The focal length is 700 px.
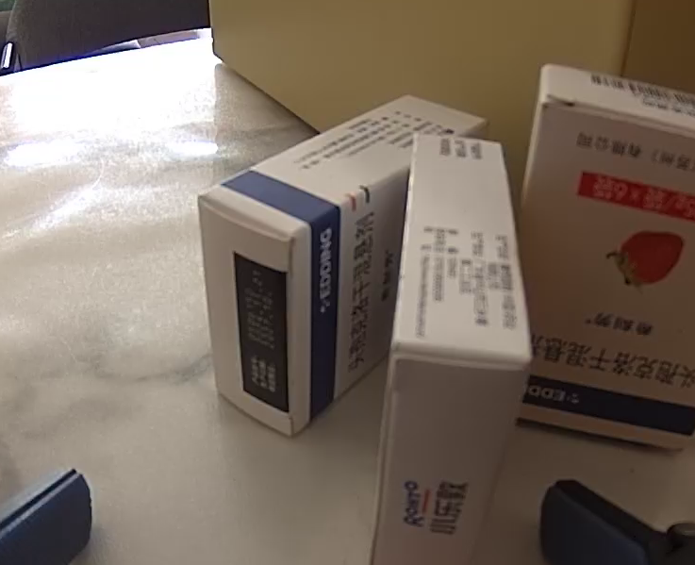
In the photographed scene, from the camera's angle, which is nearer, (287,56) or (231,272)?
(231,272)

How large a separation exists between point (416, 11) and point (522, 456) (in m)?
0.139

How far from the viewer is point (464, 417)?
0.099 m

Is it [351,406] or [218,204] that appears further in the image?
[351,406]

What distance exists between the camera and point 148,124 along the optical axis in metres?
0.323

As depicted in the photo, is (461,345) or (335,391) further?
(335,391)

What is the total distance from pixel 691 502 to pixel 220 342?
0.406ft

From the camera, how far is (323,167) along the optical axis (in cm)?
15.7

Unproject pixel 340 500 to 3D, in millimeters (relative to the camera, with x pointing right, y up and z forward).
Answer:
(-1, -49, 153)

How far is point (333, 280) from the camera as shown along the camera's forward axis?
152mm

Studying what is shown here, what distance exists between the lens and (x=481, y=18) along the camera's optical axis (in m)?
0.186

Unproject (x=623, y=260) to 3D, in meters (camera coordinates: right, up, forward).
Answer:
(0.058, 0.005, 0.140)

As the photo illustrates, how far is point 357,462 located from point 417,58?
131 mm

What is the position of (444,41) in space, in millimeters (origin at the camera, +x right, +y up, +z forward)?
(30, 73, 204)

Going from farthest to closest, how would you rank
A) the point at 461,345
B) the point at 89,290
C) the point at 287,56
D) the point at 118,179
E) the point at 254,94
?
the point at 254,94 > the point at 287,56 > the point at 118,179 > the point at 89,290 > the point at 461,345

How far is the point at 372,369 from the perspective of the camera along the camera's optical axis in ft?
0.600

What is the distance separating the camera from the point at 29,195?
0.264 m

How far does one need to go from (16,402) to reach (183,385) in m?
0.046

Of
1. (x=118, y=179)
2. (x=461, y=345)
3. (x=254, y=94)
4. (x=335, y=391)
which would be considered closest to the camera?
(x=461, y=345)

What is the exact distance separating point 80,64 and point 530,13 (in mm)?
320

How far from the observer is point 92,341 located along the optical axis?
0.193m

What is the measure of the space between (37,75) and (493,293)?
0.377 meters

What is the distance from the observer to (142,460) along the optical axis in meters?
0.159
